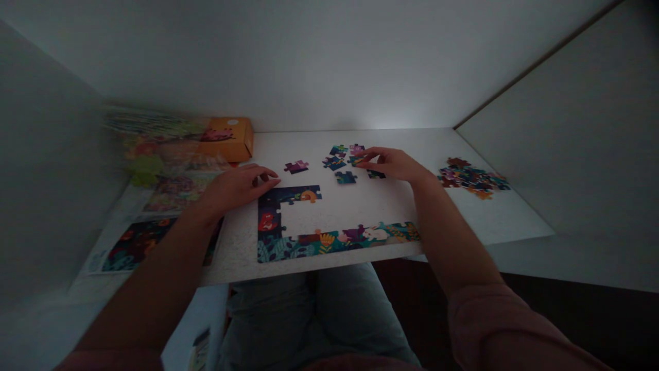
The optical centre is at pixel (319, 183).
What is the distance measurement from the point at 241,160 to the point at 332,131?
27.7cm

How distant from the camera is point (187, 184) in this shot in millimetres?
344

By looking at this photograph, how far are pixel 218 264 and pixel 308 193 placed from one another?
22.7 centimetres

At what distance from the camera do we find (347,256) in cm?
28.9

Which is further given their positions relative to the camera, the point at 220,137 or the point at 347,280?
the point at 347,280

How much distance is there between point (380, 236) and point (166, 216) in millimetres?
386

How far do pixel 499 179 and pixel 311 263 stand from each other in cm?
53.6

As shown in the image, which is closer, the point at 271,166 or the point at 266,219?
the point at 266,219

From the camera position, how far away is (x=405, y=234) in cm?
31.7

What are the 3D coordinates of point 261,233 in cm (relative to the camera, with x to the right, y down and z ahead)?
(-10.9, 12.5, 30.0)

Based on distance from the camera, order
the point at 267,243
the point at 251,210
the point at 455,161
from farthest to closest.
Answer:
the point at 455,161 > the point at 251,210 > the point at 267,243

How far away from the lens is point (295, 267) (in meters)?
0.271

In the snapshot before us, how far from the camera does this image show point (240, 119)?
1.284ft

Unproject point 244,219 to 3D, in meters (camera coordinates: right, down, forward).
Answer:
(-0.147, 0.093, 0.312)

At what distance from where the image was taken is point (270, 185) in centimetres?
32.2

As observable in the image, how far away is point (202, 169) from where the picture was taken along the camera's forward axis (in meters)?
0.329

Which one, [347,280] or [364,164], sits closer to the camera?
[364,164]

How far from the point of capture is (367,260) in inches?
11.43

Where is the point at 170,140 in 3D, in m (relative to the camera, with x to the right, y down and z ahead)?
(-0.294, -0.112, 0.314)

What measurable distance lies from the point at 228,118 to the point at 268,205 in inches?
11.85

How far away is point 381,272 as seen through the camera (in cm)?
84.3

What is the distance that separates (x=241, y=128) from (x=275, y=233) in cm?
31.5

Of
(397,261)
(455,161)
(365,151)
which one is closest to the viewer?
(365,151)
